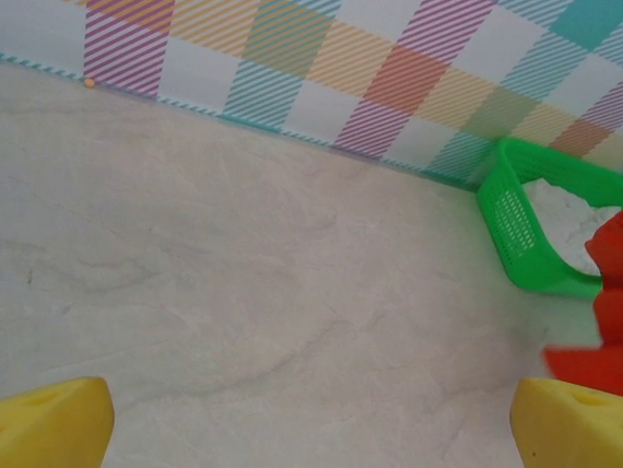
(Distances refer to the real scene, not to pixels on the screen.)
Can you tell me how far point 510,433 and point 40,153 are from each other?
0.59 metres

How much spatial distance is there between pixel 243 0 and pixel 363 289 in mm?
355

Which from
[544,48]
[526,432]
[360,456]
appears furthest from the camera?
[544,48]

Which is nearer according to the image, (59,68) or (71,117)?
(71,117)

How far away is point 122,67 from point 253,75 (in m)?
0.16

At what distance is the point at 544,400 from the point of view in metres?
0.08

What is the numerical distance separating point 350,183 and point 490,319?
0.872 feet

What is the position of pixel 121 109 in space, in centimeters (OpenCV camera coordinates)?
(-22.6, -14.8, 50.8)

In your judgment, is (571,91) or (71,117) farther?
(571,91)

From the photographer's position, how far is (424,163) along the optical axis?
72.2 centimetres

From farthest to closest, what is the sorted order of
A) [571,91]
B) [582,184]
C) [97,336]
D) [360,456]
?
[582,184]
[571,91]
[360,456]
[97,336]

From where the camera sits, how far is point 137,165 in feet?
1.55

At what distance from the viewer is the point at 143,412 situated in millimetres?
338

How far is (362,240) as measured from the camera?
557 mm

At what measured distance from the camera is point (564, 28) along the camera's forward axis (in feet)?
1.80

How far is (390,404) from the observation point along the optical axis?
437mm

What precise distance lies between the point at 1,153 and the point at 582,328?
30.97 inches

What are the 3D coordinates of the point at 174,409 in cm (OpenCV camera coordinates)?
(-11.3, 14.4, 34.9)

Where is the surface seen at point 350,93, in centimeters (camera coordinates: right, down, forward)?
(5.4, -19.4, 59.3)

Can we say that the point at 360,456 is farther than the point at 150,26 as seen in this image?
No

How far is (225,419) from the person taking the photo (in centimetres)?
36.2

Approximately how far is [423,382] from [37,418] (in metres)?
0.45

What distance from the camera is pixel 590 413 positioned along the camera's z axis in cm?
7.2
